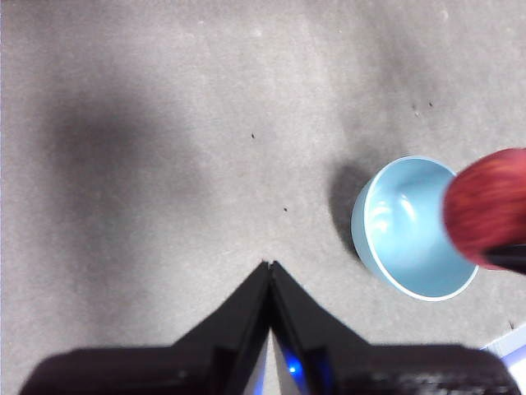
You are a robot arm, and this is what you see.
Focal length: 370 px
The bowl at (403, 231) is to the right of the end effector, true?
yes

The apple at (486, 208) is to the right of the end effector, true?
yes

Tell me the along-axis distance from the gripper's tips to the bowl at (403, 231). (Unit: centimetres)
23.0cm

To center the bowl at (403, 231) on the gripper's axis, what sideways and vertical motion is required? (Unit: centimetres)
13.1cm to the right, 9.0cm down

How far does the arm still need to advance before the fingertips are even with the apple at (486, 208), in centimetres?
9.2cm

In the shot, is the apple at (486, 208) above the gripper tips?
yes

